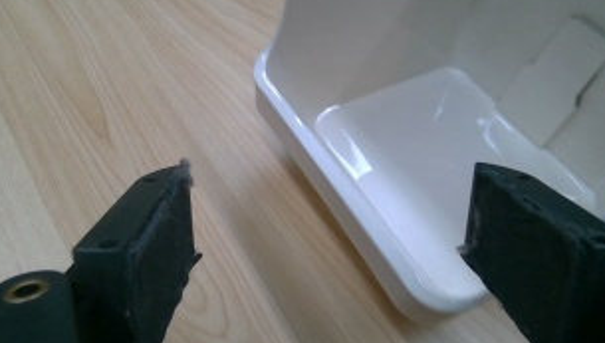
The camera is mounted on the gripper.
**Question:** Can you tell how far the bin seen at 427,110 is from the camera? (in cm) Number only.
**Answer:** 26.8

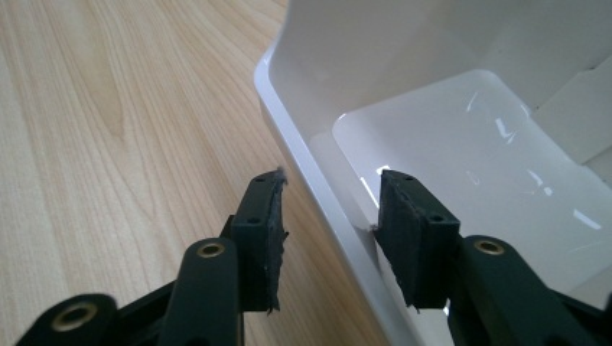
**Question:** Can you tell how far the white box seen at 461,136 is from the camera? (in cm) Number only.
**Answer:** 17.7

